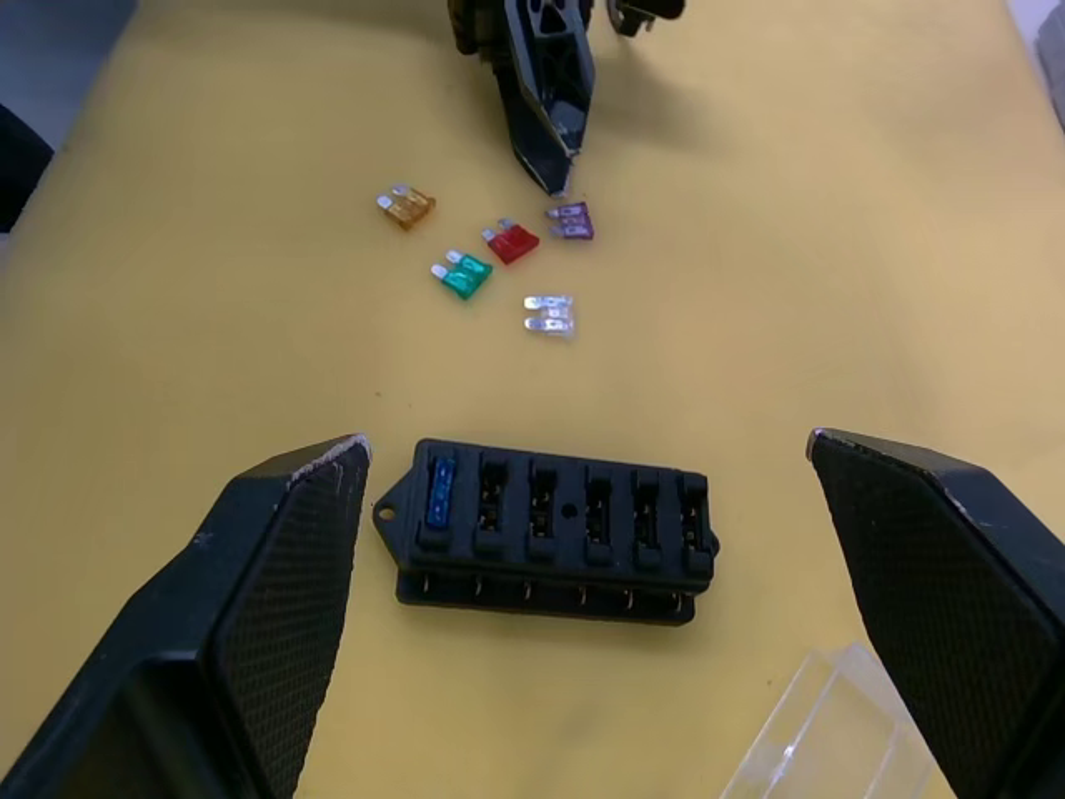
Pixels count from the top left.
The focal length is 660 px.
Q: If the blue fuse at (438, 511) were slid to the green fuse at (471, 273), which way would it move in the image, down or up?
A. up B. down
A: A
Q: With respect to the green fuse at (471, 273), does the black fuse box at (490, 528) appear down or up in the frame?
A. up B. down
A: B
Q: From what you can see, is the black fuse box at (490, 528) narrow enough to fit between fingers opened to 3 centimeters?
A. Yes B. No
A: B
